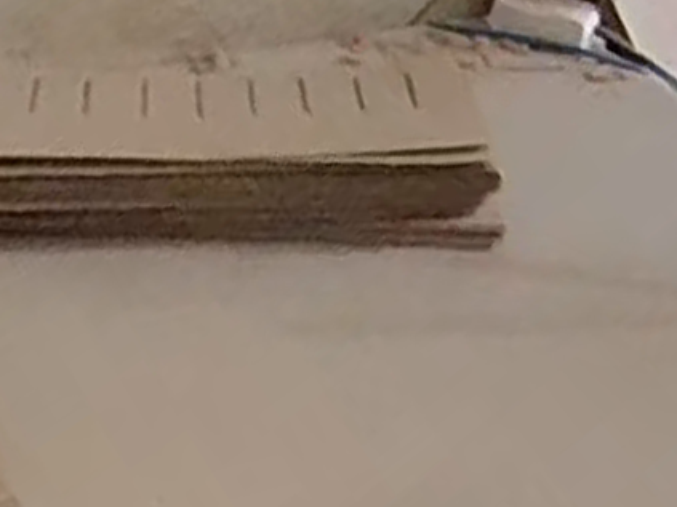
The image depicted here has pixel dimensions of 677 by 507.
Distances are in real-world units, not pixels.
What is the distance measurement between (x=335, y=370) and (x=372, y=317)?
4.1 centimetres

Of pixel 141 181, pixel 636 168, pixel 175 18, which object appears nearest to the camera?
pixel 141 181

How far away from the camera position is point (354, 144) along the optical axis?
0.820 m

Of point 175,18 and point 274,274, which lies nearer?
point 274,274

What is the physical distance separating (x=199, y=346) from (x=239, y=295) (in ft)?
0.133

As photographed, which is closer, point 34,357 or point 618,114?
point 34,357

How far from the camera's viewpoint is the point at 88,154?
78.9 centimetres

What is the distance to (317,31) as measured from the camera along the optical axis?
1057 millimetres

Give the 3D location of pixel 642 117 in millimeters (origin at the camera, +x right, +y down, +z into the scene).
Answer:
(232, -104, 965)

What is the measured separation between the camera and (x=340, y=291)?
0.811 meters

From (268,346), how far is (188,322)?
52 millimetres

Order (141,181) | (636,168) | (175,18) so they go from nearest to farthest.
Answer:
(141,181) < (636,168) < (175,18)

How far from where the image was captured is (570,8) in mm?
1078

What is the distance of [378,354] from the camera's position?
820 mm

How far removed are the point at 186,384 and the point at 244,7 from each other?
360 mm

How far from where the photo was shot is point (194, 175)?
0.777 meters

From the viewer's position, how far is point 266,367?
2.645 ft

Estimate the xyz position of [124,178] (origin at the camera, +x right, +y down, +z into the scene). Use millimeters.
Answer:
(-129, -45, 774)

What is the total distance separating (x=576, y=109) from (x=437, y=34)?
0.509 feet

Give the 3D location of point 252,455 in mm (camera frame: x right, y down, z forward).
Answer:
(-54, 126, 806)

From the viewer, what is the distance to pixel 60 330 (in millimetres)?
793

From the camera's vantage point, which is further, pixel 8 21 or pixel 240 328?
pixel 8 21

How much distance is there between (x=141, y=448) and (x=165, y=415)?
0.083ft
